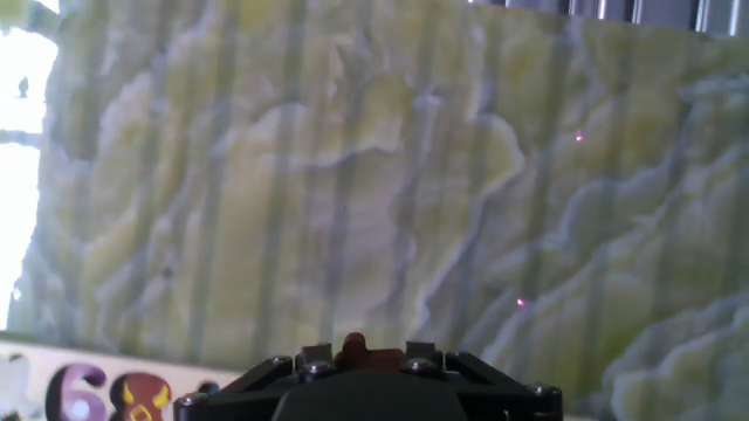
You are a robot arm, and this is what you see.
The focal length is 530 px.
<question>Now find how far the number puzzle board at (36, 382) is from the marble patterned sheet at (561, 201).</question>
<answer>34.0 centimeters.</answer>
